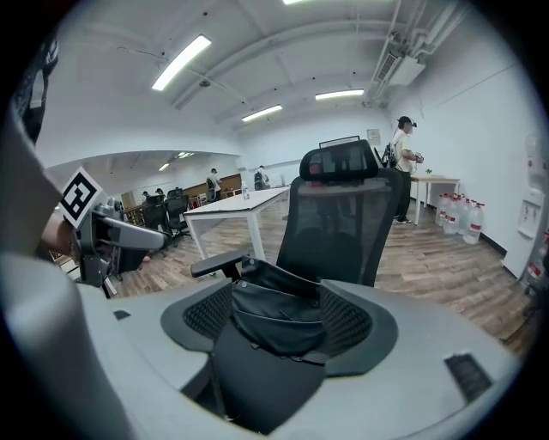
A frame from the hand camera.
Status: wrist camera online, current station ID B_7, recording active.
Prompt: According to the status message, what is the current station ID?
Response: B_7

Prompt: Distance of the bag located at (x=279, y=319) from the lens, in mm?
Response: 310 mm.

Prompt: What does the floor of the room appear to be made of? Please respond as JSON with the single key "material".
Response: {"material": "wood or wood-effect planks"}

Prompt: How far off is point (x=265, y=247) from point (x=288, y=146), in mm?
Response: 4105 mm.

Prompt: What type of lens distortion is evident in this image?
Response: Fisheye distortion

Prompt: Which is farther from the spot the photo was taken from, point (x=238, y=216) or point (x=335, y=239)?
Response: Point (x=238, y=216).

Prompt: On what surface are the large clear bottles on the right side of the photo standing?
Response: On the floor

